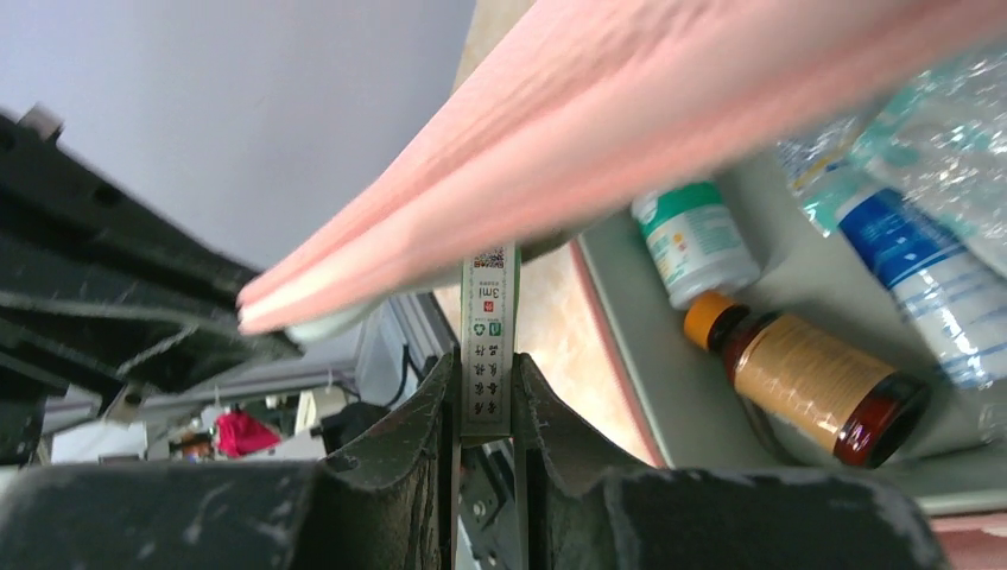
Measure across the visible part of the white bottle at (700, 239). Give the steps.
Actual size ~ 4.2 cm
Edge pixels: (653, 259), (734, 225)
Size in pixels = sqrt((734 - 653)**2 + (259 - 225)**2) = 88 px
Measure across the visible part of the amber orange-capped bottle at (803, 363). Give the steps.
Actual size ~ 4.0 cm
Edge pixels: (778, 414), (821, 331)
Size in pixels = sqrt((821 - 778)**2 + (414 - 331)**2) = 93 px
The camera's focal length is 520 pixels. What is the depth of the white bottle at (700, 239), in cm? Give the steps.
Distance from the camera = focal length * actual size / size in pixels = 520 * 4.2 / 88 = 24.8 cm
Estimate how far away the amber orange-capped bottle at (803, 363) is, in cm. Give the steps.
Distance from the camera = focal length * actual size / size in pixels = 520 * 4.0 / 93 = 22.4 cm
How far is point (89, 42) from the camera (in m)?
0.445
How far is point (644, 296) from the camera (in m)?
0.272
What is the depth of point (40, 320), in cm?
17.1
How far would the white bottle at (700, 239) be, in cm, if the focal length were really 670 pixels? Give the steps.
Distance from the camera = focal length * actual size / size in pixels = 670 * 4.2 / 88 = 32.0 cm
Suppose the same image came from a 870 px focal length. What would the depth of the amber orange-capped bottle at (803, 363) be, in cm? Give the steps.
Distance from the camera = focal length * actual size / size in pixels = 870 * 4.0 / 93 = 37.4 cm
